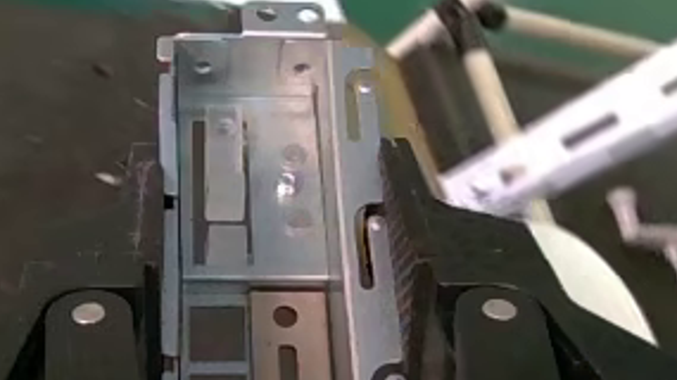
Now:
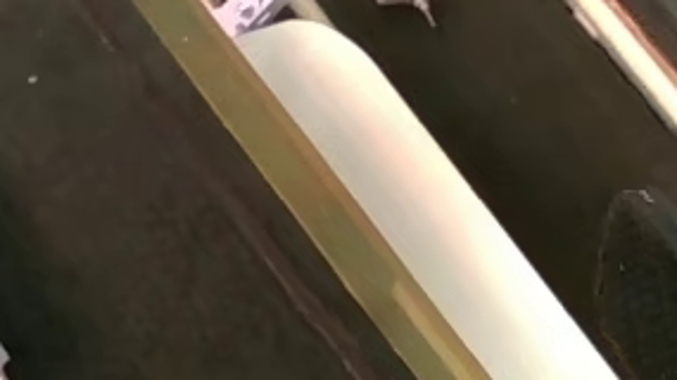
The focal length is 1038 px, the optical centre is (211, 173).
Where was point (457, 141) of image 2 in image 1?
out of view
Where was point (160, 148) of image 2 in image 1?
hidden
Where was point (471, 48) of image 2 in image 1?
out of view
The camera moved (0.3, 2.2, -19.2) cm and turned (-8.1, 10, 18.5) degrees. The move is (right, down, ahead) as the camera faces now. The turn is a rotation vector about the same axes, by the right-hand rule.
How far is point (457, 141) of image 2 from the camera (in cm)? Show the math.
Same point in image 1: out of view, so can't triangulate
Depth: about 127.7 cm
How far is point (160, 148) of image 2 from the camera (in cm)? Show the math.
Same point in image 1: hidden, so can't triangulate
Depth: about 44.3 cm
